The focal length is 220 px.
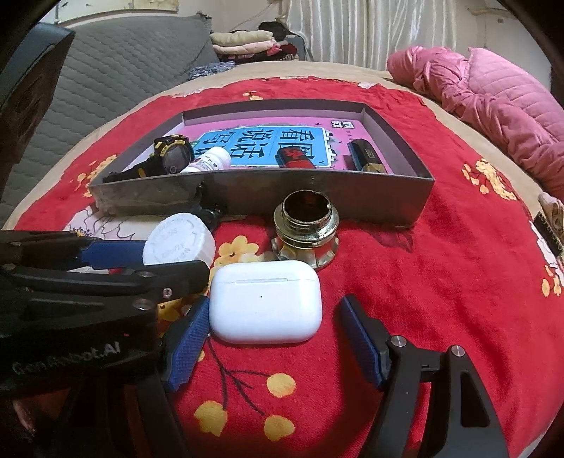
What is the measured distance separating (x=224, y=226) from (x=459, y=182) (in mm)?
252

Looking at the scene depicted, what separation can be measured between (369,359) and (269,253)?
8.6 centimetres

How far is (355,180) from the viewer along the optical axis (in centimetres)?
12.4

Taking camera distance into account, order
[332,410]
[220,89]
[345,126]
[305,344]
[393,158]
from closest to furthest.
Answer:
[332,410]
[305,344]
[393,158]
[345,126]
[220,89]

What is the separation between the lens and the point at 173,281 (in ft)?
0.294

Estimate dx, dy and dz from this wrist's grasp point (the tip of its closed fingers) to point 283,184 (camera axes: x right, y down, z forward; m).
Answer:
(0.002, -0.072, 0.003)

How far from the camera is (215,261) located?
13.3 cm

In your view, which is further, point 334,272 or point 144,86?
point 144,86

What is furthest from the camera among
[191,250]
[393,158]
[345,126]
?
[345,126]

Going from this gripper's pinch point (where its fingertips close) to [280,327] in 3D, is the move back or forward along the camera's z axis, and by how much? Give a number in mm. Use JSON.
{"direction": "back", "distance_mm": 34}

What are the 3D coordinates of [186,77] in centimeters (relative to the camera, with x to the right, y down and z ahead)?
(-56.9, -100.9, 96.6)

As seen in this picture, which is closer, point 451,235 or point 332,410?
point 332,410

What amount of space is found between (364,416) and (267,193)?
139 mm

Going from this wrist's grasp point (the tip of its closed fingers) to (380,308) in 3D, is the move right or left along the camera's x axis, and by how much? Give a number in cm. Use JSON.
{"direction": "right", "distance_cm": 5.4}

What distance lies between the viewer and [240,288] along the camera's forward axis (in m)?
0.106

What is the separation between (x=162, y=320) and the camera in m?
0.108

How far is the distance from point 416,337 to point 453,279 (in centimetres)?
5.2

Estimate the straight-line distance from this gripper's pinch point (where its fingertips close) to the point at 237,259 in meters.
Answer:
0.037

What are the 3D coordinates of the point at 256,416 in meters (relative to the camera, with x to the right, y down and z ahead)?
(-0.010, 0.077, 0.073)

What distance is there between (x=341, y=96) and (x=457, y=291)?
45.7cm

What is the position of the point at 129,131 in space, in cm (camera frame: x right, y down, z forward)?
(-33.3, -24.5, 35.3)

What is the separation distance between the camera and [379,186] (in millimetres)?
124

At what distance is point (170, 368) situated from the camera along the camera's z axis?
6.0cm

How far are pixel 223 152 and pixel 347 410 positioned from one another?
196 mm

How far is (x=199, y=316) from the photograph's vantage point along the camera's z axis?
0.094 metres

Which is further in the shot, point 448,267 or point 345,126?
point 345,126

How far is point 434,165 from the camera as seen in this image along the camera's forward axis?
0.637 feet
